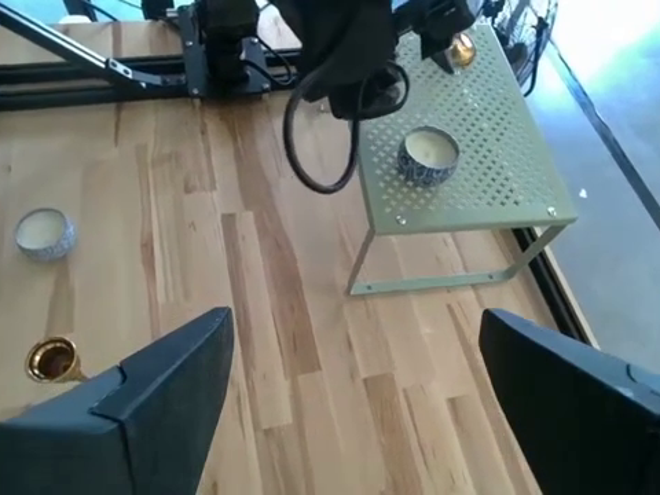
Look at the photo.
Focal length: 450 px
Does pixel (329, 370) appear deeper in the image than pixel (354, 39)? Reply YES or NO.
Answer:
YES.
Does pixel (63, 407) appear deeper in the image than pixel (326, 52)? Reply YES or NO.
Answer:
NO.
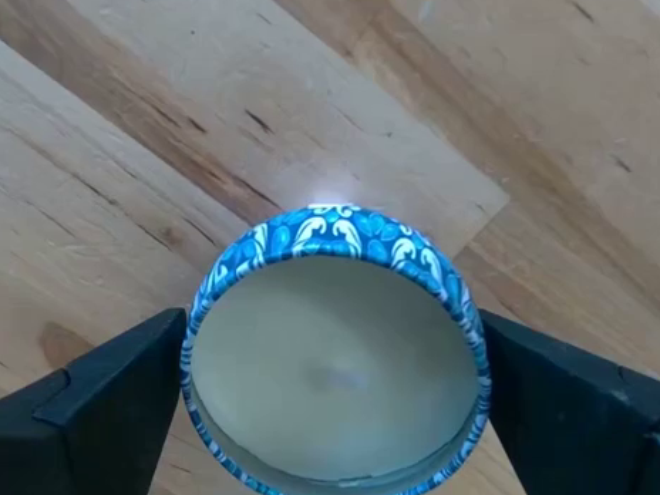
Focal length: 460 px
Does pixel (600, 430) appear deeper in the image than pixel (150, 197)? Reply YES or NO.
Answer:
NO.
Does pixel (2, 216) appear deeper in the image than pixel (527, 461)? Reply YES or NO.
Answer:
YES.
